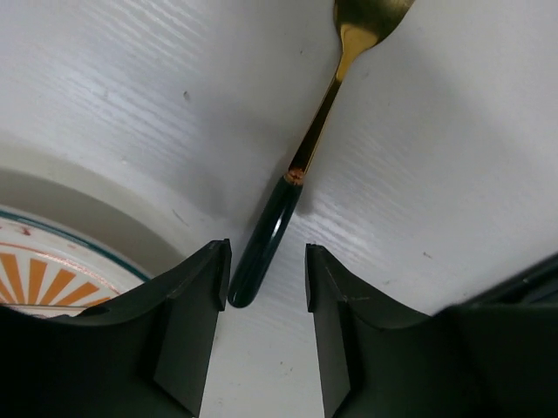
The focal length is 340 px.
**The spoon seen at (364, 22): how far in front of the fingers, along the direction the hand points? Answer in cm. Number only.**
3.5

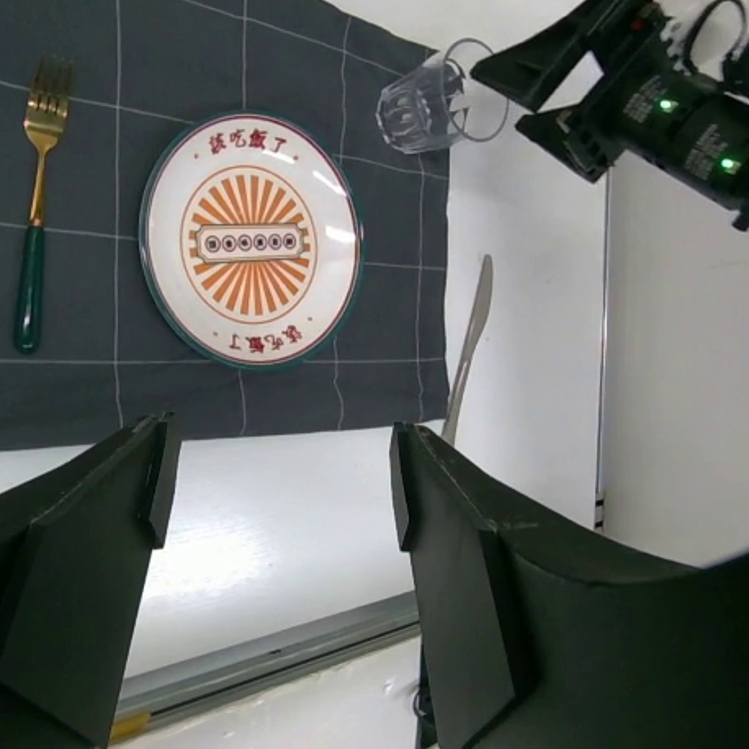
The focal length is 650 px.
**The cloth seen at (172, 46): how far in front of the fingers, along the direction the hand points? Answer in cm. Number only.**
39.1

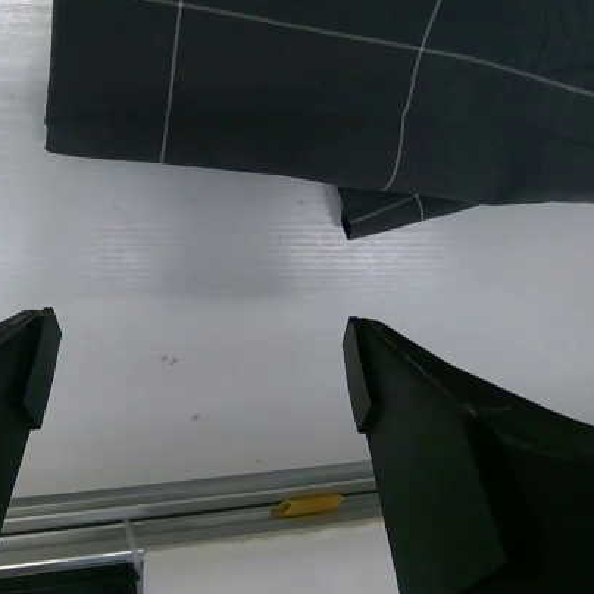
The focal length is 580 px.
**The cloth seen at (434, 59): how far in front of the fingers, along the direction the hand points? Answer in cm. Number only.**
13.5

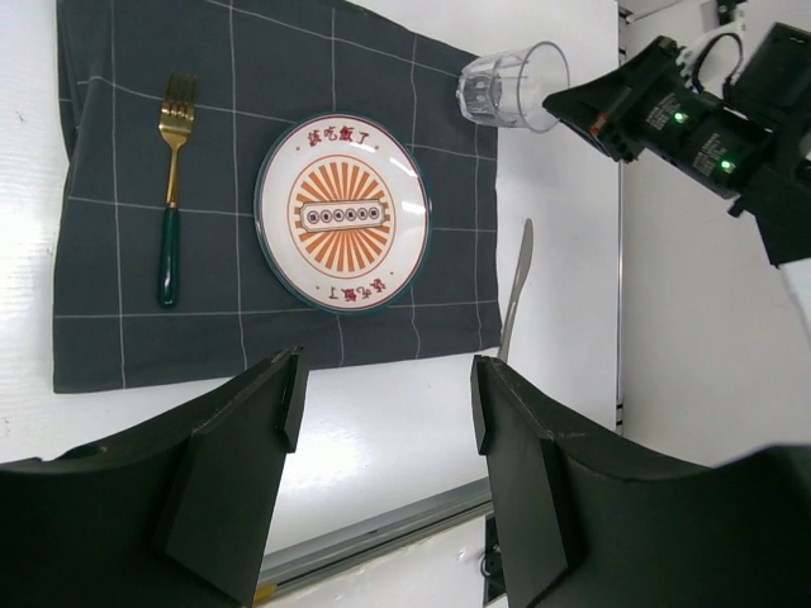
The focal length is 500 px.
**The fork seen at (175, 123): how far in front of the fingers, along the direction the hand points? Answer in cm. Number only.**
29.4

